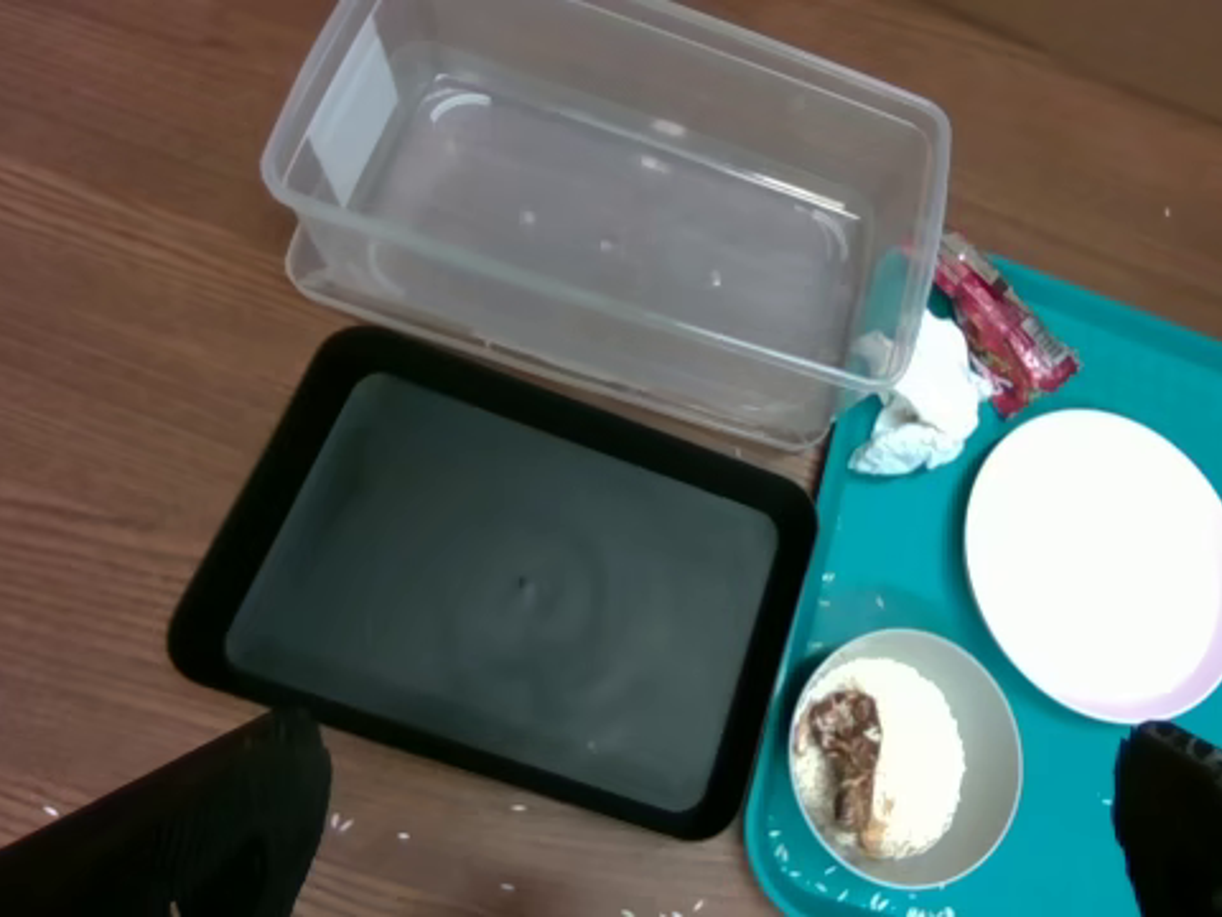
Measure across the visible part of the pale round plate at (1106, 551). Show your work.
Physical size ≈ 18.7 cm
Opposite edges: (1034, 422), (1179, 711)
Apparent size = √((1179 - 1034)² + (711 - 422)²) = 323 px
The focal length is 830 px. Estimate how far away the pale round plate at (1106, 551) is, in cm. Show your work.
Depth = focal length · physical size / apparent size = 830 · 18.7 / 323 = 48.1 cm
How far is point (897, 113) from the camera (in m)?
0.457
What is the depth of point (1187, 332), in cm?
55.6
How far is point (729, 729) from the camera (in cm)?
43.0
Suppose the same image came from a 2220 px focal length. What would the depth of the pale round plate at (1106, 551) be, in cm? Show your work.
Depth = focal length · physical size / apparent size = 2220 · 18.7 / 323 = 128.5 cm
